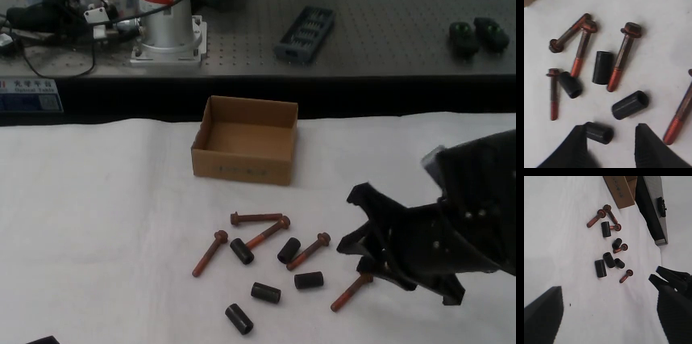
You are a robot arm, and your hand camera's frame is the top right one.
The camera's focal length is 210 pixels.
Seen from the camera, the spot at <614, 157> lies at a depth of 24.5 centimetres.
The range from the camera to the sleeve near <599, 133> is 23.8 centimetres.
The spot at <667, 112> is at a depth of 19.7 centimetres.
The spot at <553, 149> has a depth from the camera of 33.3 centimetres.
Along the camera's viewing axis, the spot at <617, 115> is 22.0 centimetres out.
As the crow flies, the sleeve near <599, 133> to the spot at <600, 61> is 7.9 centimetres.
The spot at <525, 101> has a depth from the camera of 39.6 centimetres.
